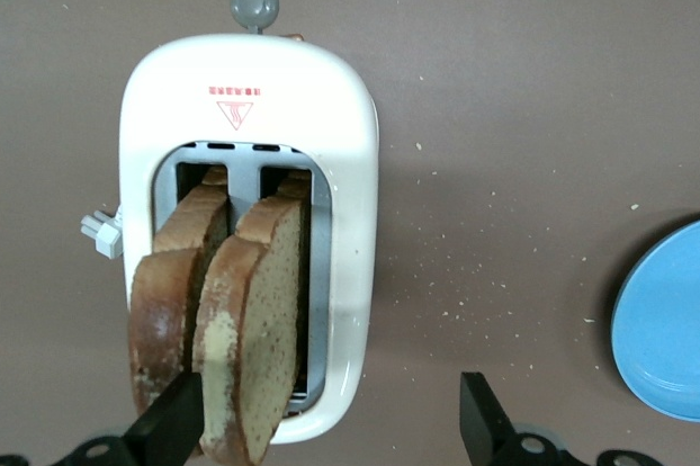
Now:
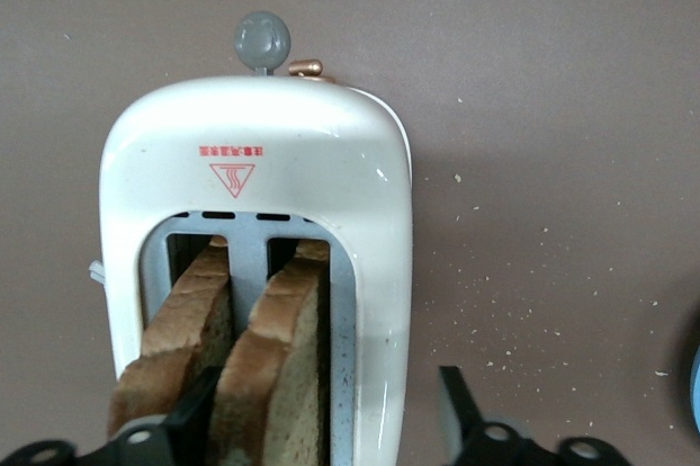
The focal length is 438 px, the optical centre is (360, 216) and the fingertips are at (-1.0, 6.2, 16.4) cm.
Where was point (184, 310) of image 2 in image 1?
[187, 221]
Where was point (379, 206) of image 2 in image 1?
[354, 140]
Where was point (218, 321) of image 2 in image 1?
[215, 237]
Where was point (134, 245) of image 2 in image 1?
[148, 170]
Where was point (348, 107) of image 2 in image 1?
[329, 60]
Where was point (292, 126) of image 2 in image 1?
[283, 72]
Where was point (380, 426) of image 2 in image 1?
[350, 324]
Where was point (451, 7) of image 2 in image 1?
out of view
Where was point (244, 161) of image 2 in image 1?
[245, 100]
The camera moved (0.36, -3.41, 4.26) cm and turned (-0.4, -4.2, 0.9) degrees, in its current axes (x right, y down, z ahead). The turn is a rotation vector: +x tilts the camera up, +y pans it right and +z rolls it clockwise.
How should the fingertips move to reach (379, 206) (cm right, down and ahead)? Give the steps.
Match in image 1: (354, 140)
Lens distortion: small
With the camera's turn undone = (354, 140) rotated by (0.4, 4.2, -0.9) degrees = (385, 137)
Disparity in y = 137 - 206 = -69 px
Pixels from centre = 137 - 216 = -79 px
Depth = (focal length × move down - pixels from centre × move ahead) / disparity = (438 × (-3.41) - (-79) × 4.26) / (-69) = (-1493.58 - (-336.54)) / (-69) = -1157.04 / (-69) = 16.8 cm
Right of the camera = (x - centre x) × depth / focal length = (379 - 360) × 16.8 / 438 = 0.7 cm
Down from the camera = (y - centre y) × depth / focal length = (206 - 216) × 16.8 / 438 = -0.4 cm
Offset = (right, down, depth) - fingertips = (0.7, -0.4, 16.8) - (-1.0, 6.2, 16.4) = (1.7, -6.6, 0.4) cm
If I closed now, would that point be between the fingertips? no
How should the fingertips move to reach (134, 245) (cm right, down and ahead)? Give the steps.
Match in image 1: (148, 170)
Lens distortion: small
With the camera's turn undone = (148, 170) rotated by (0.4, 4.2, -0.9) degrees = (186, 171)
Disparity in y = 171 - 245 = -74 px
Pixels from centre = 171 - 216 = -45 px
Depth = (focal length × move down - pixels from centre × move ahead) / disparity = (438 × (-3.41) - (-45) × 4.26) / (-74) = (-1493.58 - (-191.7)) / (-74) = -1301.88 / (-74) = 17.6 cm
Right of the camera = (x - centre x) × depth / focal length = (134 - 360) × 17.6 / 438 = -9.1 cm
Down from the camera = (y - centre y) × depth / focal length = (245 - 216) × 17.6 / 438 = 1.2 cm
Offset = (right, down, depth) - fingertips = (-9.1, 1.2, 17.6) - (-1.0, 6.2, 16.4) = (-8.1, -5.0, 1.2) cm
If I closed now, would that point be between the fingertips? no
